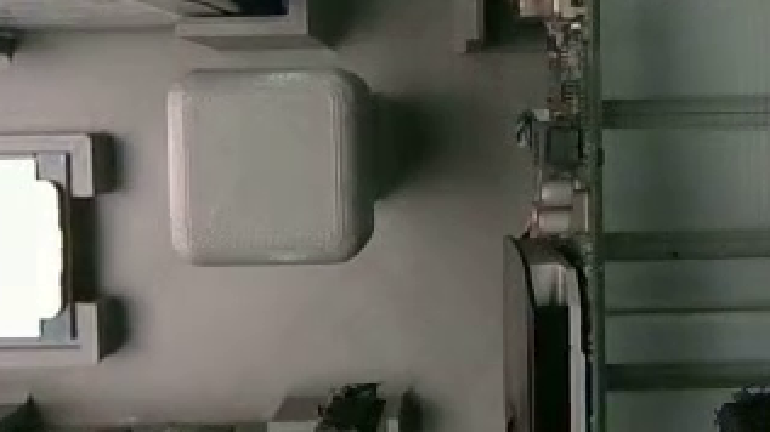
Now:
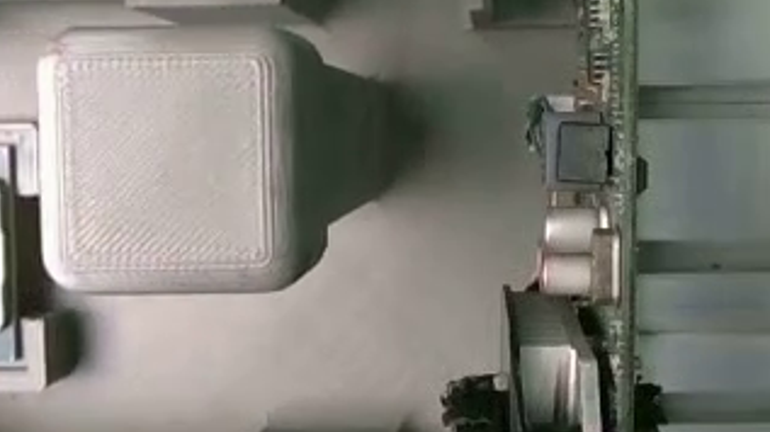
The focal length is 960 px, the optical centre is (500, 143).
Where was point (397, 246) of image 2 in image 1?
[407, 233]
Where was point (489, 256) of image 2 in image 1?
[481, 242]
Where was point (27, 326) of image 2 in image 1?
[82, 309]
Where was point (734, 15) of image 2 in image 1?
[689, 39]
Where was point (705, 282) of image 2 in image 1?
[665, 268]
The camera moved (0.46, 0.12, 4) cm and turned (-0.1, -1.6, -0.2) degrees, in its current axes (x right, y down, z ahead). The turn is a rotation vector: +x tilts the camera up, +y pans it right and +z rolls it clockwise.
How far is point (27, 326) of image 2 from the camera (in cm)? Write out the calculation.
In image 1: (82, 309)
Lens distortion: small
With the camera's turn undone = (82, 309) rotated by (0.1, 1.6, 0.2) degrees = (113, 304)
Parallax in x = 113 - 27 = 86 px
Pixels from centre = 113 - 500 = -387 px
Depth = (focal length * move right - pixels from centre * move ahead) / parallax = (960 * 0.46 - (-387) * 4) / 86 = (441.6 - (-1548)) / 86 = 1989.6 / 86 = 23.1 cm
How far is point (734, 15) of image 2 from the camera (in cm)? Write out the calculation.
In image 1: (689, 39)
Lens distortion: small
With the camera's turn undone = (689, 39) rotated by (0.1, 1.6, 0.2) degrees = (717, 37)
Parallax in y = 37 - 15 = 22 px
Pixels from centre = 37 - 143 = -106 px
Depth = (focal length * move down - pixels from centre * move ahead) / parallax = (960 * 0.12 - (-106) * 4) / 22 = (115.2 - (-424)) / 22 = 539.2 / 22 = 24.5 cm
